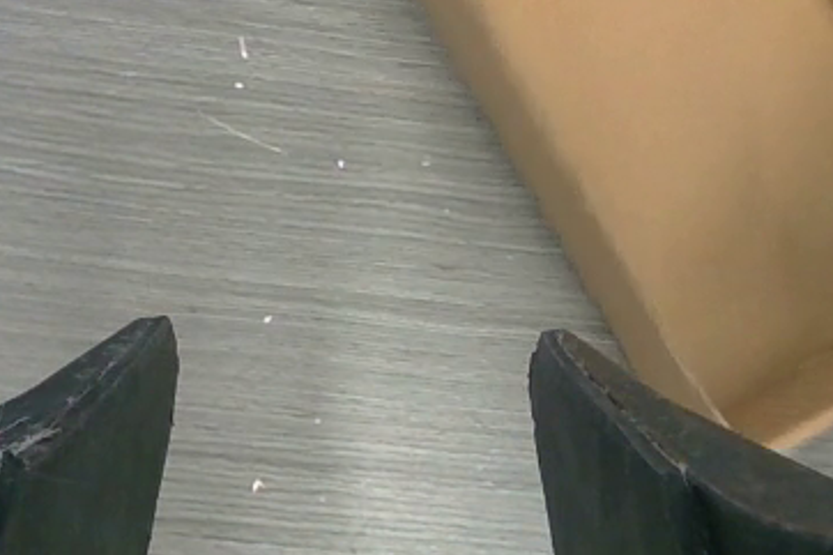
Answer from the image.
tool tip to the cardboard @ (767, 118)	32.5 centimetres.
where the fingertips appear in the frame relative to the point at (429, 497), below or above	Above.
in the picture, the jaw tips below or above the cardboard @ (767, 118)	Below.
